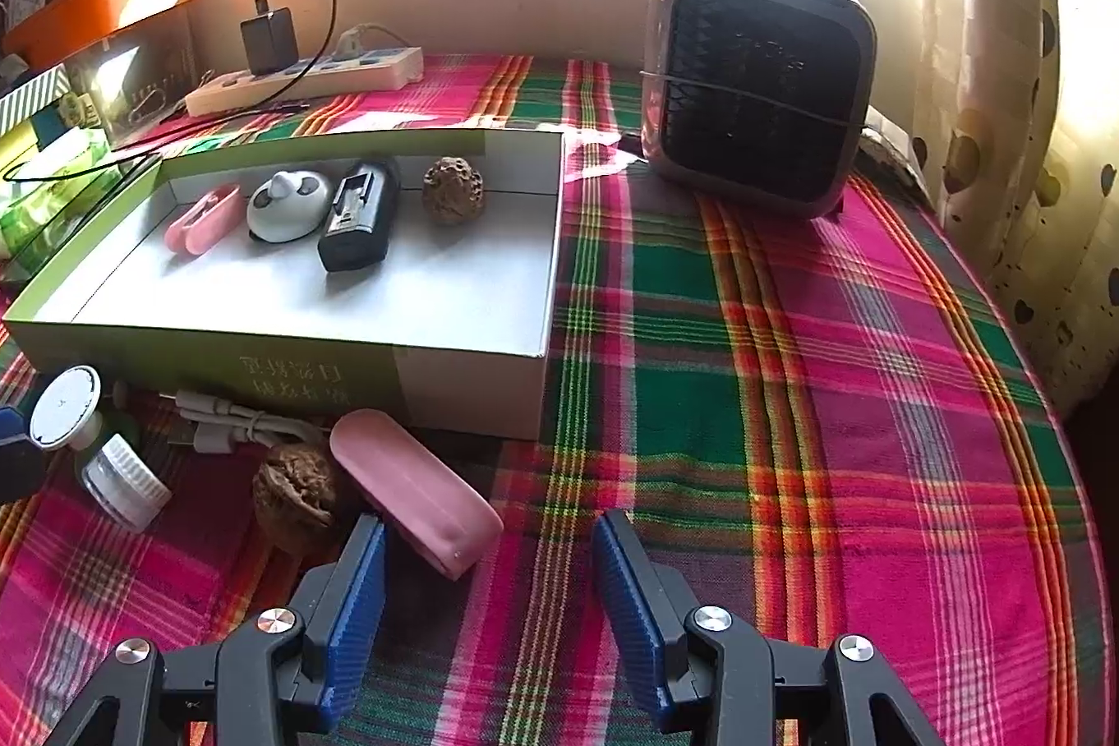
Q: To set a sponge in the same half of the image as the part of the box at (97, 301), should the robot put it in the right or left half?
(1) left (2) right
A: 1
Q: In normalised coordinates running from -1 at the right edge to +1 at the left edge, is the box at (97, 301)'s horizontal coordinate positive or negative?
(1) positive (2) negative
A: 1
